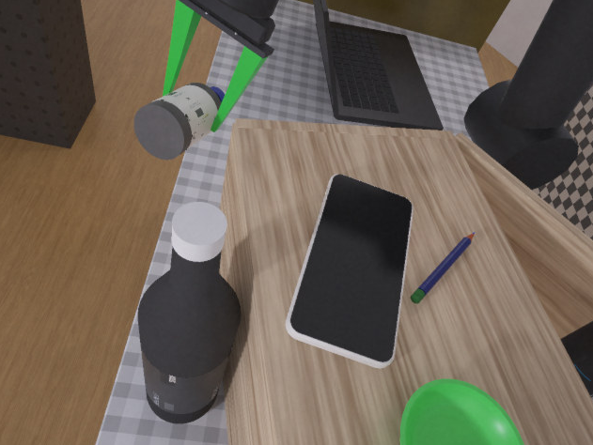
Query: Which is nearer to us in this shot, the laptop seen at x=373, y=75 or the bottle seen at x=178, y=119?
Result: bottle
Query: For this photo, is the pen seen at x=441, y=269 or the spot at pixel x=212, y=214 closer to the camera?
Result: spot at pixel x=212, y=214
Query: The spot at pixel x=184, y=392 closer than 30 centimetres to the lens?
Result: no
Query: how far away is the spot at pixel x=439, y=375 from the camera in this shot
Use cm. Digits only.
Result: 31.0
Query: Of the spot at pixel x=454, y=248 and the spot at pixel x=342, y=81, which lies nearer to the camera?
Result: spot at pixel x=454, y=248
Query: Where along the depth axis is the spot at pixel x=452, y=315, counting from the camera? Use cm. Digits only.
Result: 34.2
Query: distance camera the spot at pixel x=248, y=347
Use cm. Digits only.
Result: 34.5
